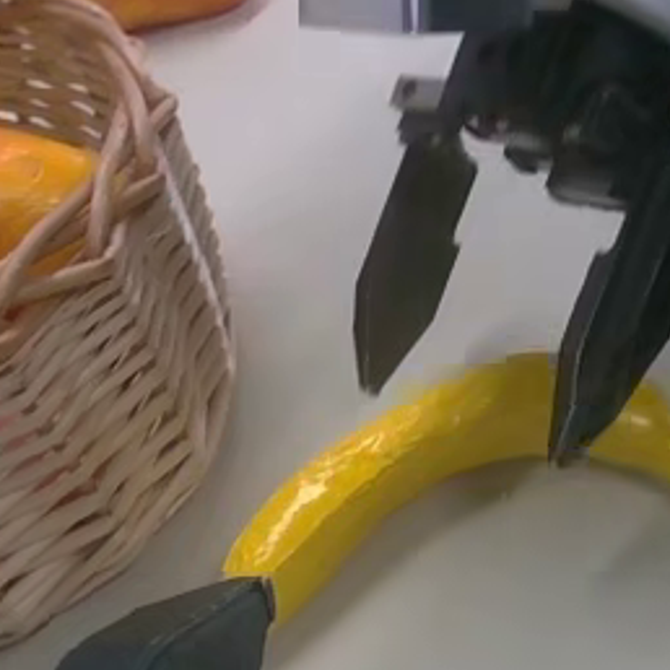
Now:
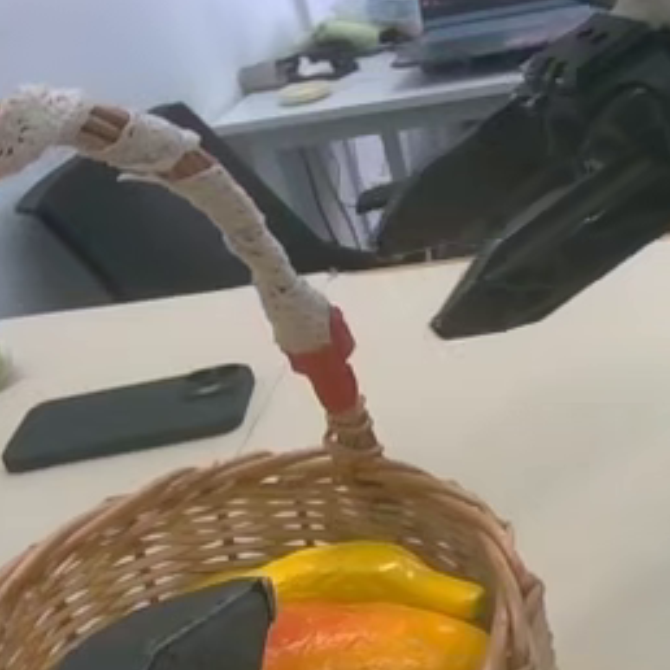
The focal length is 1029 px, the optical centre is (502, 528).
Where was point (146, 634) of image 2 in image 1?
on the gripper
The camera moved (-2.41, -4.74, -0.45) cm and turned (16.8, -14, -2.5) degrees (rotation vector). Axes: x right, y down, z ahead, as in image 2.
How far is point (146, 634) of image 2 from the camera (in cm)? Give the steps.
Same point in image 1: it moves with the camera, so can't triangulate
Depth ≈ 7.9 cm
